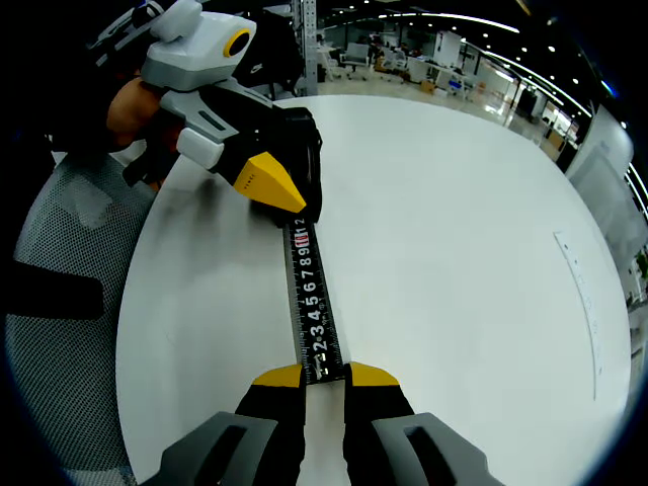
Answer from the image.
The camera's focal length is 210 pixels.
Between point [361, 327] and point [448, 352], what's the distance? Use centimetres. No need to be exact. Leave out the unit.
7
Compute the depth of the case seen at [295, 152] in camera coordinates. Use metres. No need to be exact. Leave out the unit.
0.15
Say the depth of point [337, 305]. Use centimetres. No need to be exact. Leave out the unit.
15
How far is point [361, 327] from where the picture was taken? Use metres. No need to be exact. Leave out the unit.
0.14
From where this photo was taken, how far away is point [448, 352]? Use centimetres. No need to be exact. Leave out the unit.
13
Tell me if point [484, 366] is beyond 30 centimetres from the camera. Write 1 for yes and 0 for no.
0
